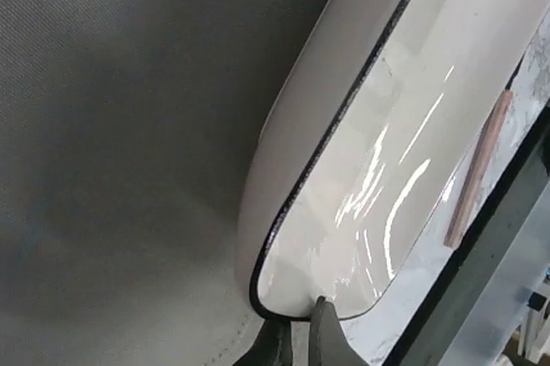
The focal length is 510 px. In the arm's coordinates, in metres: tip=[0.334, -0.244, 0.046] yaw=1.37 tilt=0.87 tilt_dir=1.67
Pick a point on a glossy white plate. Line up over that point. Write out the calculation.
Glossy white plate: pixel (415, 48)
Spot straight below the gripper: (227, 266)
Error right in the picture ≈ 0.081 m
Error up in the picture ≈ 0.055 m
Picture right, in the arm's axes = (cos(yaw), sin(yaw)) = (cos(1.37), sin(1.37)) = (0.199, 0.980)
Picture up, in the arm's axes = (-sin(yaw), cos(yaw)) = (-0.980, 0.199)
Move = error right × picture right + error up × picture up = 0.081 × (0.199, 0.980) + 0.055 × (-0.980, 0.199) = (-0.038, 0.090) m
Goal = tip + move = (0.334, -0.244) + (-0.038, 0.090) = (0.296, -0.154) m
Distance to move = √((-0.038)² + 0.090²) = 0.098 m
Already lined up (within 0.02 m)? 0.098 ≥ 0.02, so no
